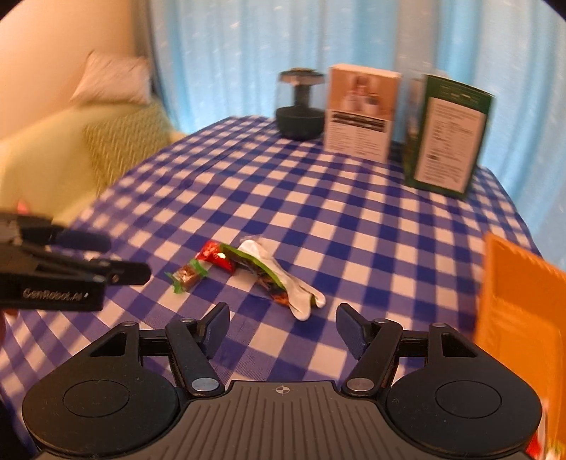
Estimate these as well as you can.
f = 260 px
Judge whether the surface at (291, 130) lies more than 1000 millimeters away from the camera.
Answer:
No.
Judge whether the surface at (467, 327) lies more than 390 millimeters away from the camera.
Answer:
No.
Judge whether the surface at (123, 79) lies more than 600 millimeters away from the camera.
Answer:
Yes.
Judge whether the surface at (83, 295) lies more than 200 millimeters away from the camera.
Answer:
No.
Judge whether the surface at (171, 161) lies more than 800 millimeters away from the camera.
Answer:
No.
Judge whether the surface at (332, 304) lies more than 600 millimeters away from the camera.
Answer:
No.
